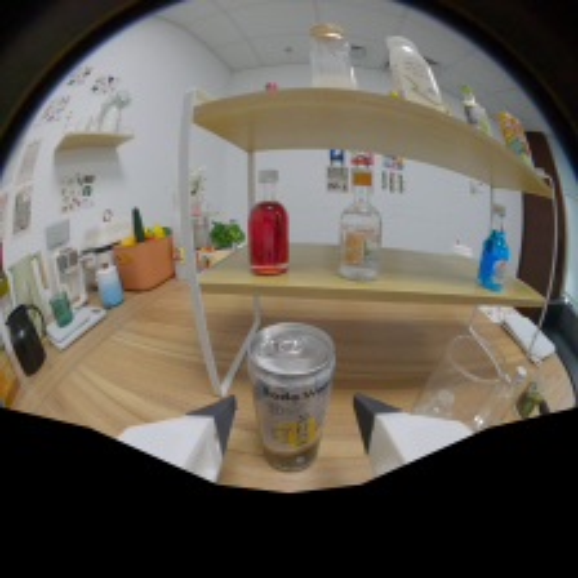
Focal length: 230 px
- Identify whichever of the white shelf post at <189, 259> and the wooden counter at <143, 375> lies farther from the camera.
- The wooden counter
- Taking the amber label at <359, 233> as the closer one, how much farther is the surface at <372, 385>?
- 9.6 cm
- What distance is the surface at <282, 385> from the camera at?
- 11.1 cm
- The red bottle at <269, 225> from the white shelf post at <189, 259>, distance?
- 7.8 cm
